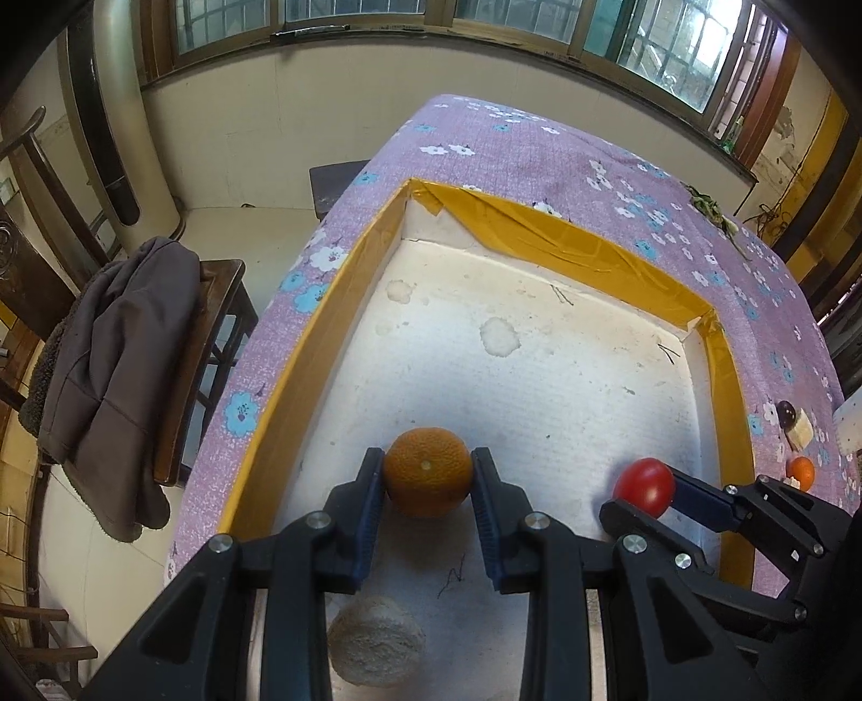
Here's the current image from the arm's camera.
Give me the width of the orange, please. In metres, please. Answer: 0.029
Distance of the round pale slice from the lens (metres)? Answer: 0.072
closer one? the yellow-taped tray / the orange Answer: orange
